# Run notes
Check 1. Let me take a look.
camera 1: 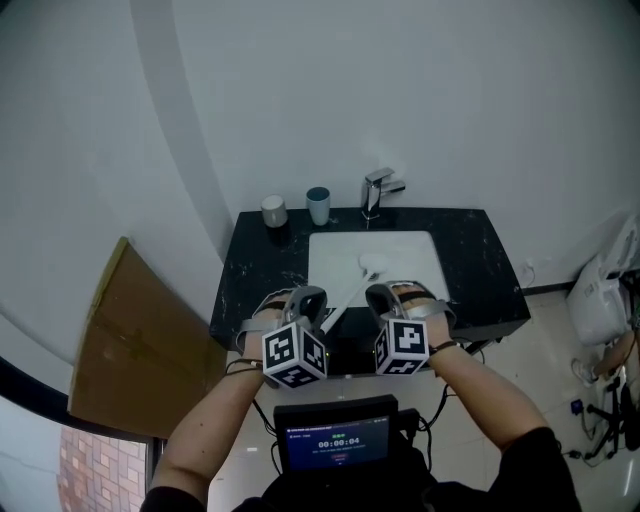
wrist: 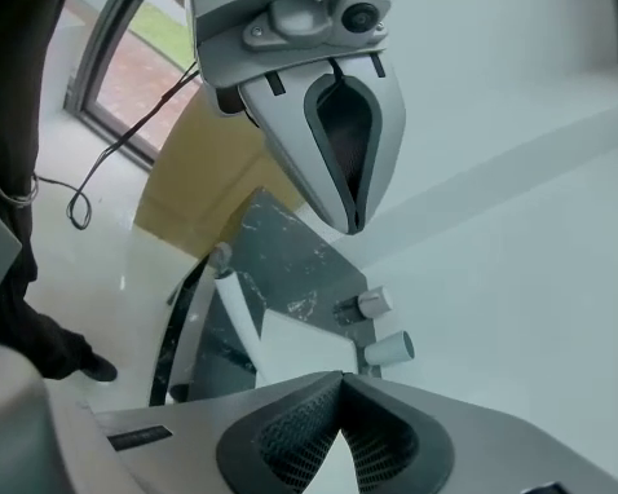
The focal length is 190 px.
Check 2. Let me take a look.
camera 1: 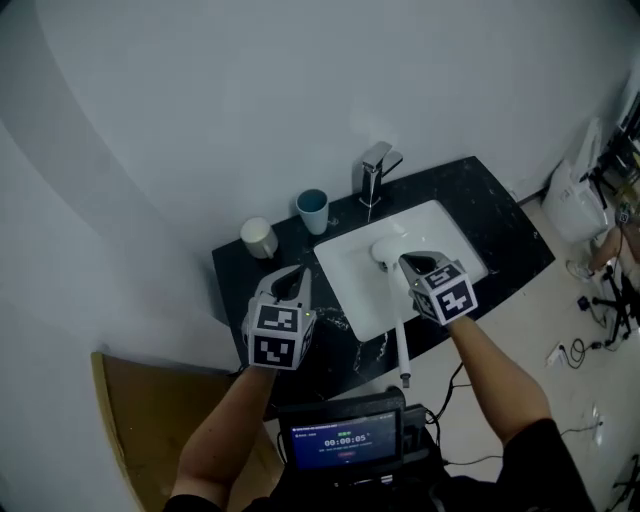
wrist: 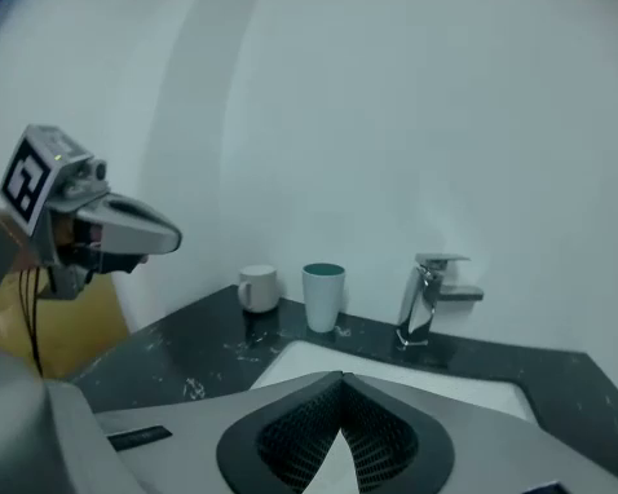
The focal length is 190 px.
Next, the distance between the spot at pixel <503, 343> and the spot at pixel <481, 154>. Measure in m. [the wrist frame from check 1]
0.603 m
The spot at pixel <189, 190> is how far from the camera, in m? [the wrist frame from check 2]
0.490 m
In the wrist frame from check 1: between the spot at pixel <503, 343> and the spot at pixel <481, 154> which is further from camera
the spot at pixel <481, 154>
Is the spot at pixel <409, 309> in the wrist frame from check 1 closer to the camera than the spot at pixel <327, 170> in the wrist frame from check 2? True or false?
false
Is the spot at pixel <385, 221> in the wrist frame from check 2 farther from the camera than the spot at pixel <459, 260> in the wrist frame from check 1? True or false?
false
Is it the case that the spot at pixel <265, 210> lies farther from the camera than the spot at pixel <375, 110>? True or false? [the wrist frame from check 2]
true
